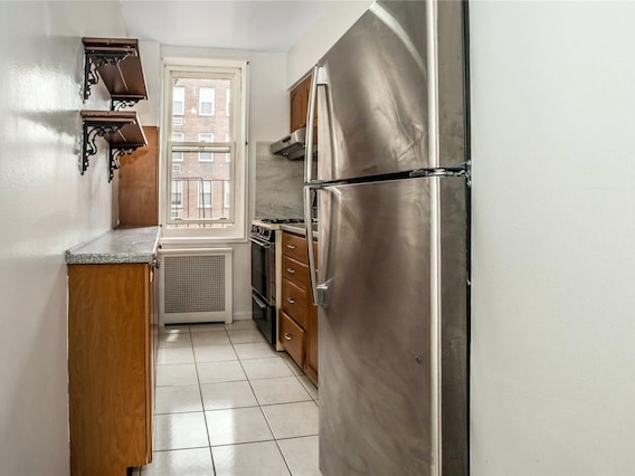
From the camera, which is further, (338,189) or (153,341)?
(153,341)

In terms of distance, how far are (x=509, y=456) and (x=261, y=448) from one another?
62.3 inches

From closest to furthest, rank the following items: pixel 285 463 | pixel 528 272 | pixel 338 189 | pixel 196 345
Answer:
pixel 528 272 → pixel 338 189 → pixel 285 463 → pixel 196 345

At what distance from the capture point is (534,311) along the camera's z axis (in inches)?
45.3

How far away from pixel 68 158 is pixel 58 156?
0.74 feet

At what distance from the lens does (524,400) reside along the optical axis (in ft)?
3.92

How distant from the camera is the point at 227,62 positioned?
5360mm

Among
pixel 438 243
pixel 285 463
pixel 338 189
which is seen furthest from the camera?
pixel 285 463

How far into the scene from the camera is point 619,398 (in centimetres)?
93

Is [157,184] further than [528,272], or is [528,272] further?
[157,184]

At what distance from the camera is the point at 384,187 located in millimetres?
1597

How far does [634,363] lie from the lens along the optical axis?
0.89 meters

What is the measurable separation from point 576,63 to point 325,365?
1.51 meters

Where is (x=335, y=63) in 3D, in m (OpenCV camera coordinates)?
(0.07, -0.64, 1.97)

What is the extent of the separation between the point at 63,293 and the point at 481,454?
1.50 metres

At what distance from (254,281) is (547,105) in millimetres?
4256

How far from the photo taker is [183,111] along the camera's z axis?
5412 millimetres

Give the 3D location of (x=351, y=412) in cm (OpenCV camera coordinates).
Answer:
(12, 61, 189)

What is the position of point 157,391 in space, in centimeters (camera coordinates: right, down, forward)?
(-99, 95, 337)

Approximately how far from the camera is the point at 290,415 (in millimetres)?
2996

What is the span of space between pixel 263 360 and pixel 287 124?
98.4 inches

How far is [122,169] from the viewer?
5.05m

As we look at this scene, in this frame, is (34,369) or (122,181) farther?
(122,181)
